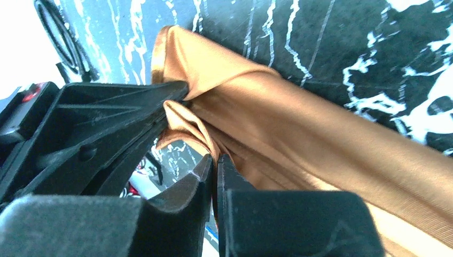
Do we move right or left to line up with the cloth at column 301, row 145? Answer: right
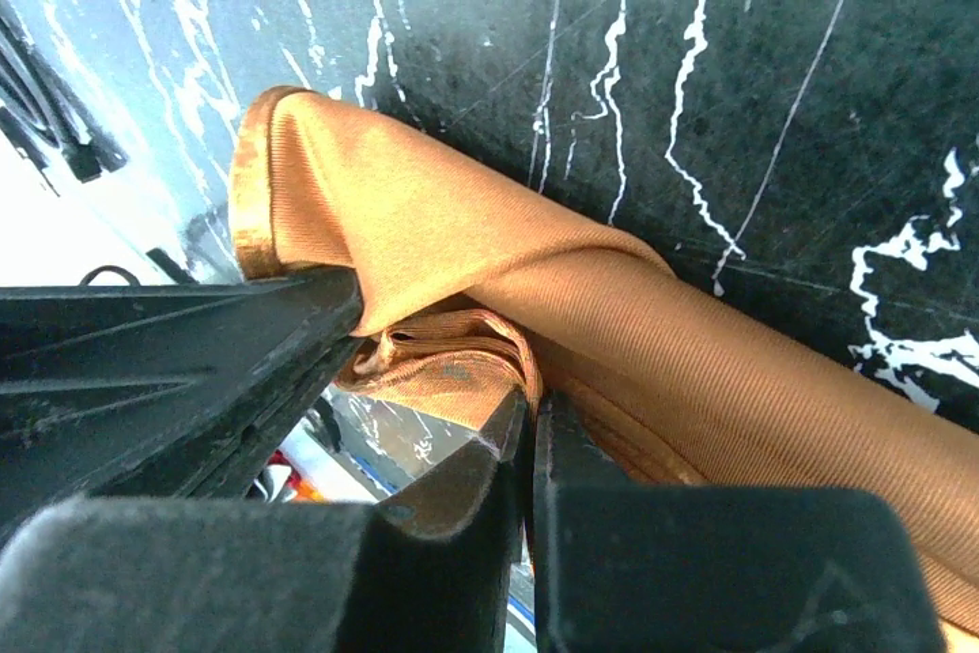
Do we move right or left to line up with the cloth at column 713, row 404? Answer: right
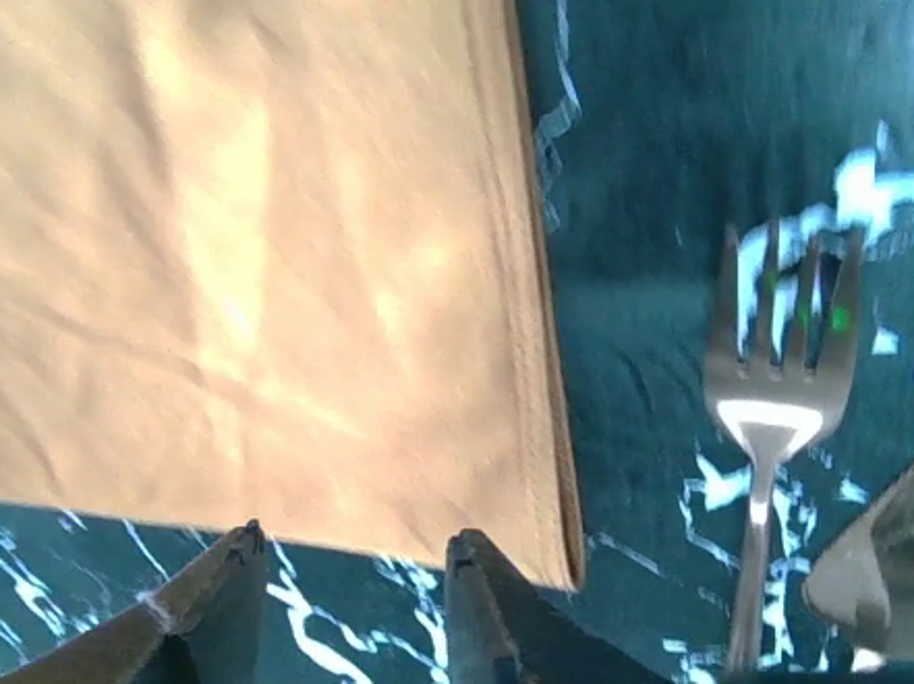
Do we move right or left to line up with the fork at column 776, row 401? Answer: right
